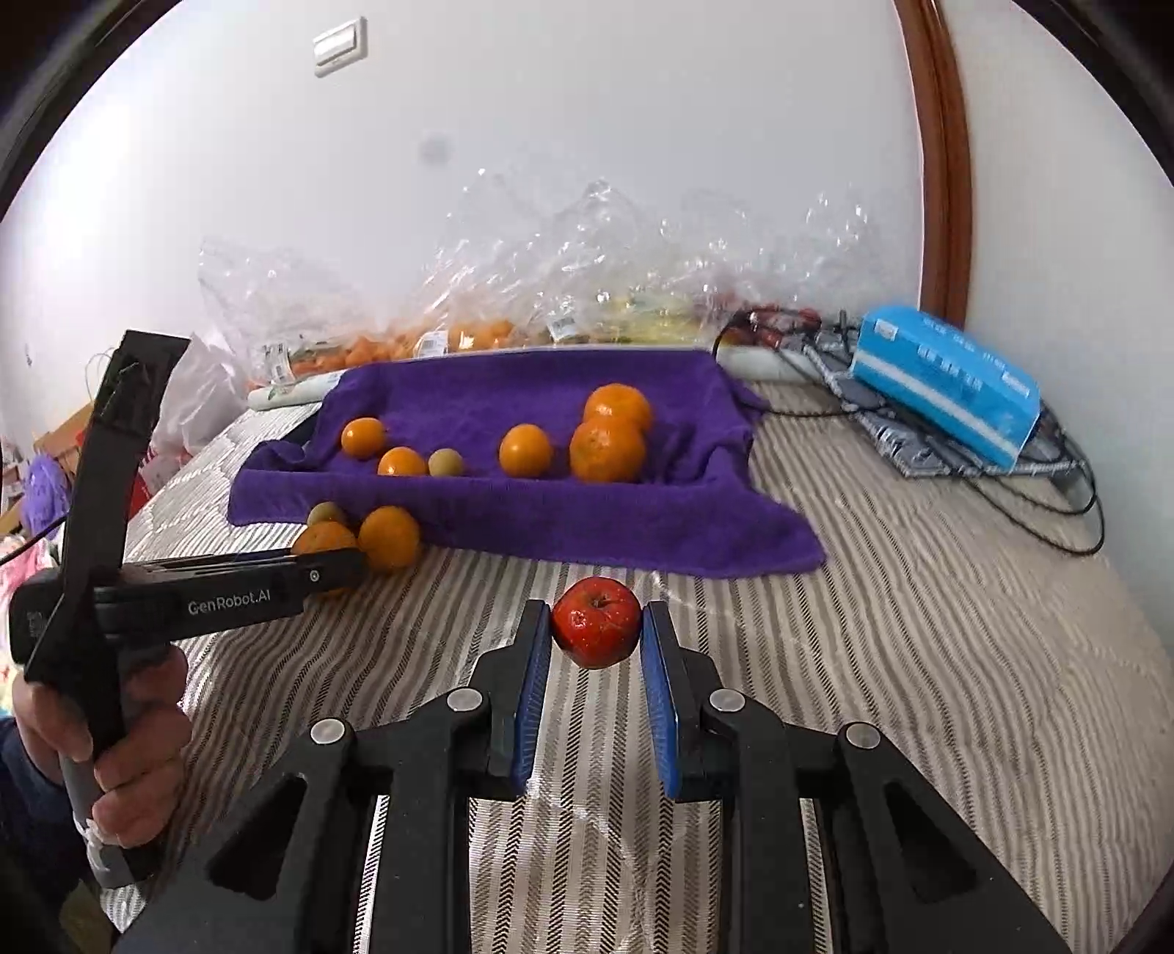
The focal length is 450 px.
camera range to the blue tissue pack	244 mm
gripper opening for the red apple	24 mm
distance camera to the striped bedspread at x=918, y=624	162 mm
